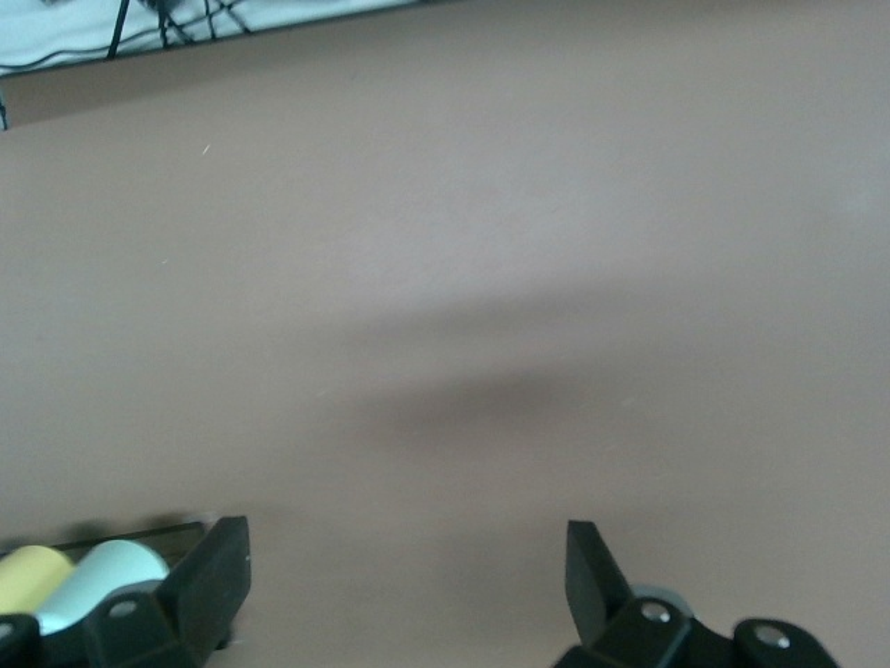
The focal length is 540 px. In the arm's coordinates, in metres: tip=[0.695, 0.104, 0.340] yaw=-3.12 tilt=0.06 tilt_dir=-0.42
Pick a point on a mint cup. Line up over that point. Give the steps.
Mint cup: pixel (100, 574)
Where the gripper would land: (454, 367)
Error right in the picture ~ -0.285 m
Error up in the picture ~ -0.152 m
Picture right, in the arm's axes = (cos(yaw), sin(yaw)) = (cos(-3.12), sin(-3.12)) = (-1.000, -0.022)
Picture up, in the arm's axes = (-sin(yaw), cos(yaw)) = (0.022, -1.000)
Move = error right * picture right + error up * picture up = -0.285 * (-1.000, -0.022) + (-0.152) * (0.022, -1.000) = (0.282, 0.158) m
Target = tip + move = (0.695, 0.104) + (0.282, 0.158) = (0.977, 0.262) m
Distance to move = sqrt(0.282**2 + 0.158**2) = 0.323 m
Lined up already (within 0.02 m)? 0.323 >= 0.02, so no
